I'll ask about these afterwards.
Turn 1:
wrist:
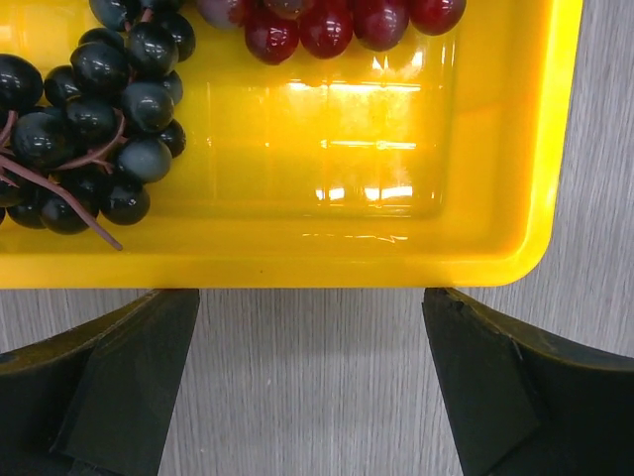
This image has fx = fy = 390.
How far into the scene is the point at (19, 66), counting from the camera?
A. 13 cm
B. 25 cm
A
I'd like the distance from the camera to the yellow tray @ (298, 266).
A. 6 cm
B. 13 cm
B
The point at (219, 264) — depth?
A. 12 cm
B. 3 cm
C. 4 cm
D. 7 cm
A
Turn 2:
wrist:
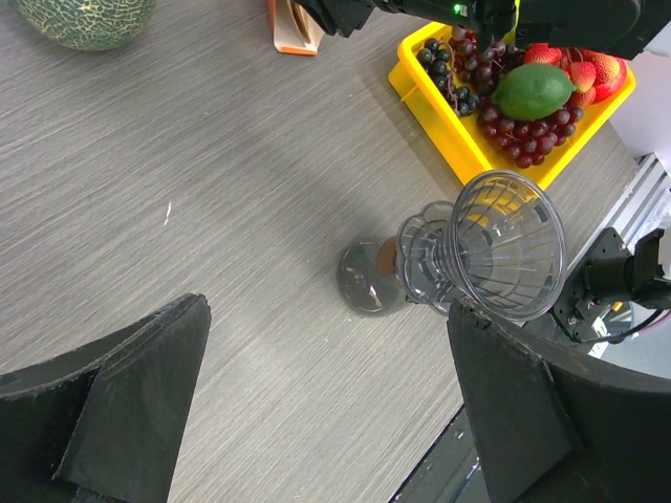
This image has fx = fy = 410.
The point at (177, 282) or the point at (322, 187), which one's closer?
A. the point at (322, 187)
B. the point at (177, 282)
B
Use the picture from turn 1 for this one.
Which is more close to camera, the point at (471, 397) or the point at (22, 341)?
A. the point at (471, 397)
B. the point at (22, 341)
A
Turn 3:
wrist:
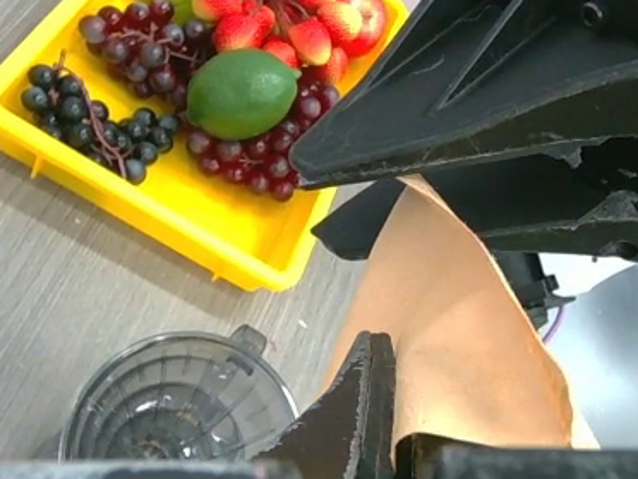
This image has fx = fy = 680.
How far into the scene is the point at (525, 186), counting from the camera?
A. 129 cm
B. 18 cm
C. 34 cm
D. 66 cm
B
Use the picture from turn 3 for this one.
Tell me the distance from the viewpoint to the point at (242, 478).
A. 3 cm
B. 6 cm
A
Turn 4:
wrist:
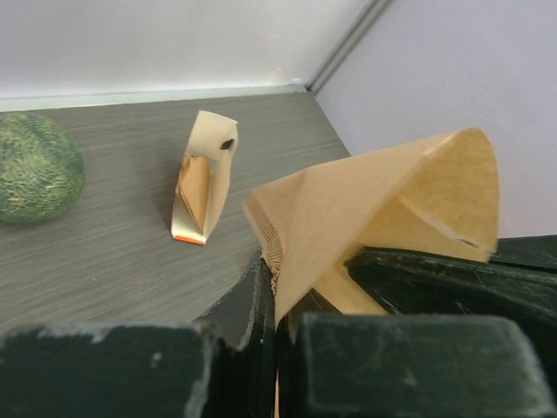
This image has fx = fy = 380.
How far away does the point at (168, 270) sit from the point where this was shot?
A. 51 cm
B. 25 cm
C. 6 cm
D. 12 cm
A
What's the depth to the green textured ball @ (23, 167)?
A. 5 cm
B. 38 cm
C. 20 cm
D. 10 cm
B
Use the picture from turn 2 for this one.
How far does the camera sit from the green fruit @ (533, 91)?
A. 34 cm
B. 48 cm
B
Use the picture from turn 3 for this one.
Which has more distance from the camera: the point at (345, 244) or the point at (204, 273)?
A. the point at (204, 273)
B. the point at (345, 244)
A
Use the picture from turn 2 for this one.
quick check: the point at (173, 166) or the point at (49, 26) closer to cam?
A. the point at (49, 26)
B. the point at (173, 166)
A
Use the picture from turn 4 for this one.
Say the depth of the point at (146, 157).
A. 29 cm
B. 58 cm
B
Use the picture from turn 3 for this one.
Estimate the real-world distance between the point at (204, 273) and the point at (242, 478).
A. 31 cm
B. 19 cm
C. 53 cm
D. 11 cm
C
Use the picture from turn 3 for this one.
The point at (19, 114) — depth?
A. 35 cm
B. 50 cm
B
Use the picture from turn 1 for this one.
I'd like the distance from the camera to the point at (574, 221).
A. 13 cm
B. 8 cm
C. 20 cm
C
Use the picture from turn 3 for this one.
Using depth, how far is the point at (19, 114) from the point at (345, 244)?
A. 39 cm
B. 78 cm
A
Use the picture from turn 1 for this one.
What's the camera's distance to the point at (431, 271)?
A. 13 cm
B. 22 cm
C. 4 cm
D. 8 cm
A
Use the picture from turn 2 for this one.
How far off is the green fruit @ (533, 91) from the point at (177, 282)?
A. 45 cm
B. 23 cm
A
